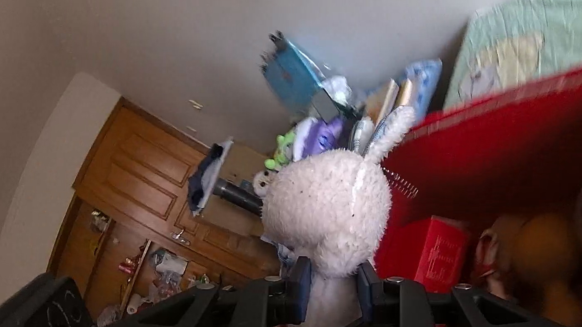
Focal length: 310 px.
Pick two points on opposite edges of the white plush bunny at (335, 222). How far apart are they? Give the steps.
True size ≈ 6.4 cm
Edge pixels: (263, 204), (381, 235)
Size in pixels = sqrt((381 - 263)^2 + (235 - 204)^2) = 122 px
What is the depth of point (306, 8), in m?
0.662
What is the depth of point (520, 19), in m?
0.361
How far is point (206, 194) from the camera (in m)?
1.109
